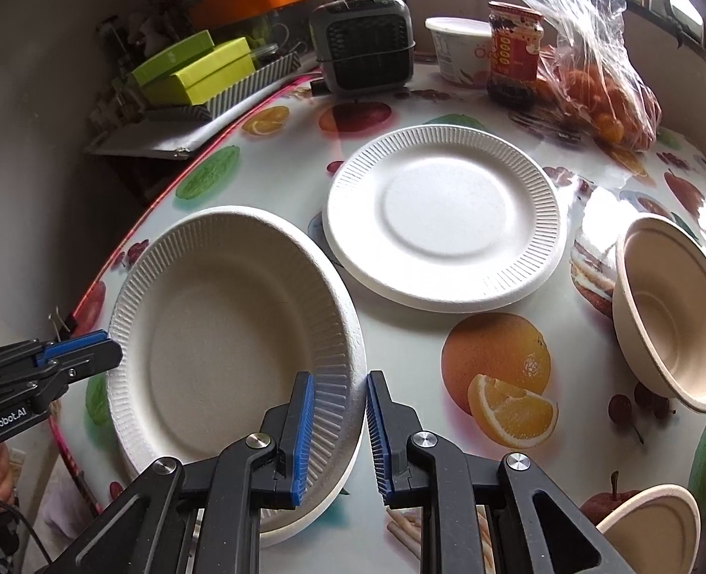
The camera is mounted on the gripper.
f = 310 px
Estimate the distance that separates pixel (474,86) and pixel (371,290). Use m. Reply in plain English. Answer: Around 0.346 m, point to point.
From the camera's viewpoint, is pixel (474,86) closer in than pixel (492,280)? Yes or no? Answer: No.
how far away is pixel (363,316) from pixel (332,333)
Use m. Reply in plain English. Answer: approx 0.057 m
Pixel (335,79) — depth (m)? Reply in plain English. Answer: The depth is 0.315 m.
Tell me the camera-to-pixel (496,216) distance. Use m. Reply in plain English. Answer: It's 0.200 m away.
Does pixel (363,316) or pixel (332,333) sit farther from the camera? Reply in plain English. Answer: The farther one is pixel (363,316).
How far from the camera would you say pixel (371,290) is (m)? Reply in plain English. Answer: Somewhere near 0.190 m.
